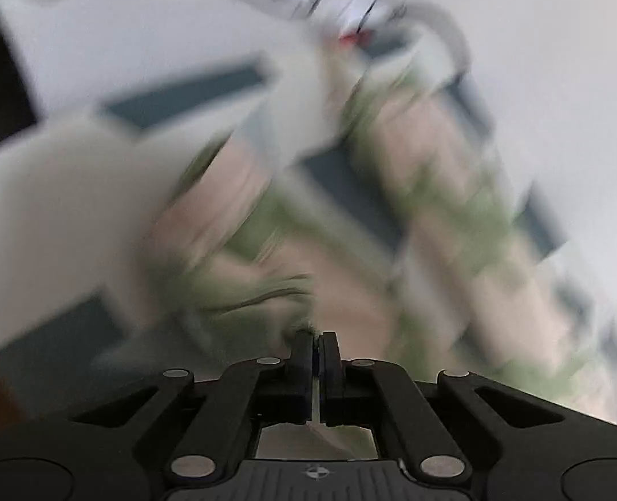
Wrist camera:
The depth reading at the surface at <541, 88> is 19 inches.
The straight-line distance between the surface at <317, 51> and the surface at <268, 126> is 5 inches.
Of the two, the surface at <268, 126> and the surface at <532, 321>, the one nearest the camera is the surface at <268, 126>.
